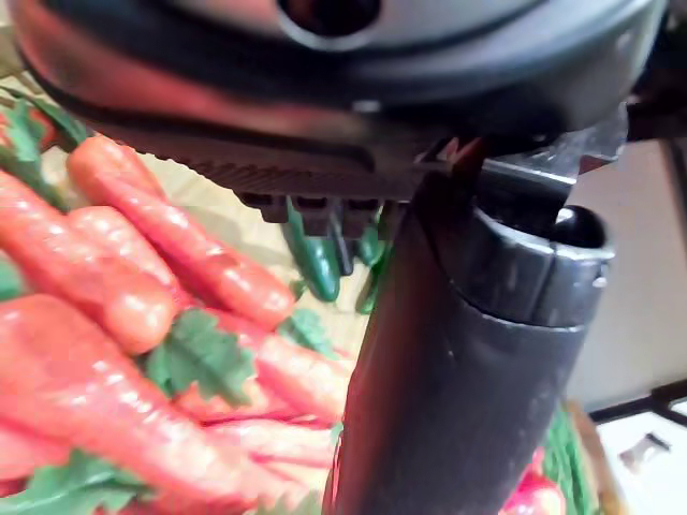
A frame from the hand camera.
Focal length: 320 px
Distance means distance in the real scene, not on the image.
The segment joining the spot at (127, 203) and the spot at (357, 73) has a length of 210 mm.
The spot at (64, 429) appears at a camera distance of 123 mm.
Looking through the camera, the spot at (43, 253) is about 141 mm away.
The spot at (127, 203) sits 195 mm from the camera.
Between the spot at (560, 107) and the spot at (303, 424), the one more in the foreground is the spot at (560, 107).
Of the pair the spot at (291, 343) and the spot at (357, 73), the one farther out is the spot at (291, 343).
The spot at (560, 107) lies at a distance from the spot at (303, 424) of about 223 mm.
